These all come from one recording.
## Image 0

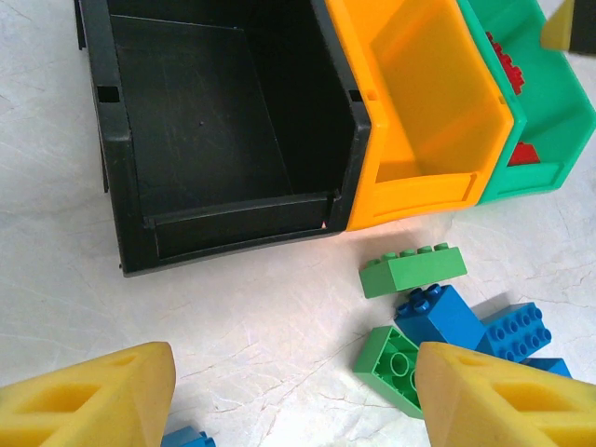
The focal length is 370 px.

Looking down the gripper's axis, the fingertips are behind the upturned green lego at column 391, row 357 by 9 centimeters.
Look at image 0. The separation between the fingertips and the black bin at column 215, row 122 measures 18 centimeters.
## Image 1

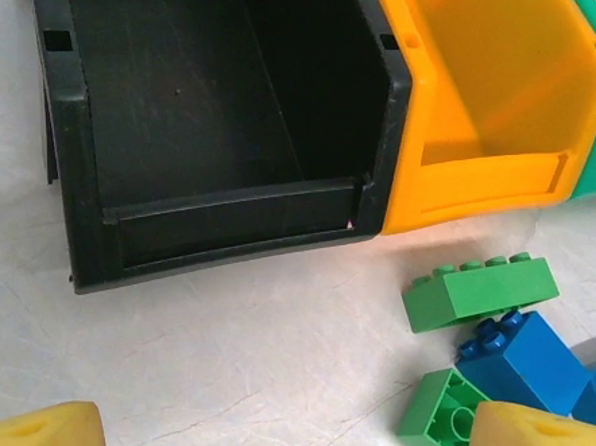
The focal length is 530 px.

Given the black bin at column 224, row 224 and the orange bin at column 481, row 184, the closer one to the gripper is the black bin.
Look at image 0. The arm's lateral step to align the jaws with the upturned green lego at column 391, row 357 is 6 centimeters right.
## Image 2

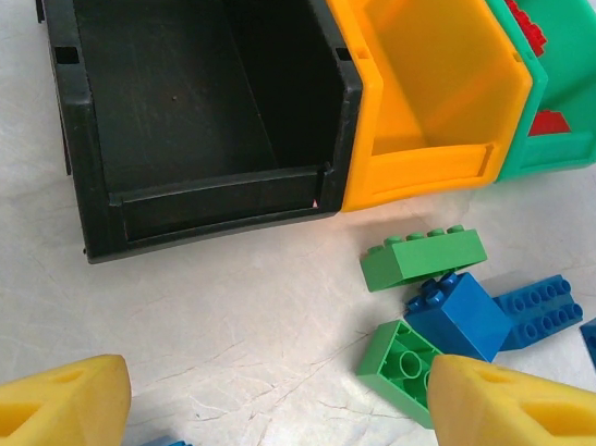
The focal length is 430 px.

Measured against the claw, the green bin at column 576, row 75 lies right.
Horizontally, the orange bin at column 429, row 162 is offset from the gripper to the right.
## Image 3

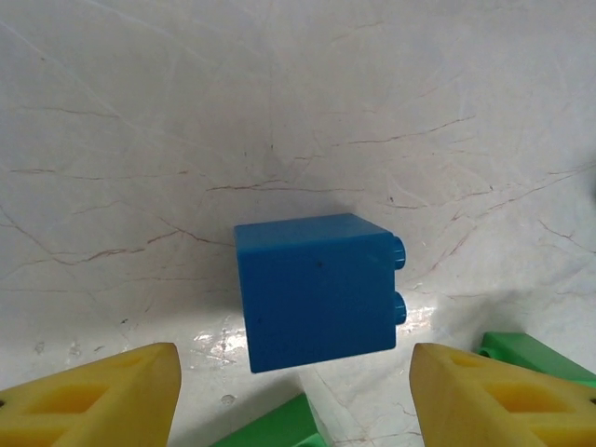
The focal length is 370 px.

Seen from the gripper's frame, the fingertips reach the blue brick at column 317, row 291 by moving 1 centimeter right, 2 centimeters up and 0 centimeters forward.
